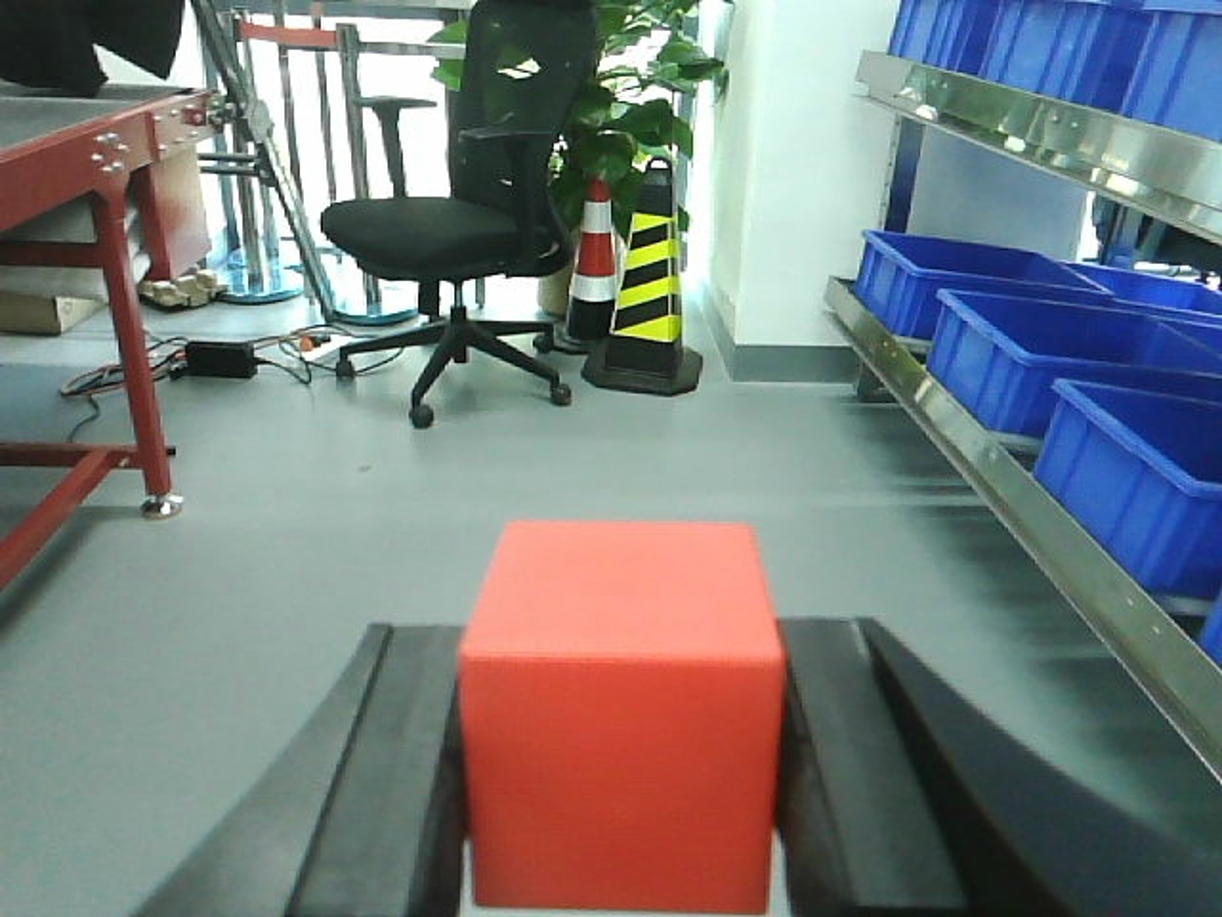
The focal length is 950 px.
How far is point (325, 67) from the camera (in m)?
3.197
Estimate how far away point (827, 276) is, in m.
2.572
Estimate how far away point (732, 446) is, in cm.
234.0
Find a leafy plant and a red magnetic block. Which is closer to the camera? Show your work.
Leafy plant: pixel (625, 119), depth ≈ 271.5 cm
Red magnetic block: pixel (621, 658), depth ≈ 8.9 cm
Compare the depths: 8.9 < 271.5
Answer: red magnetic block
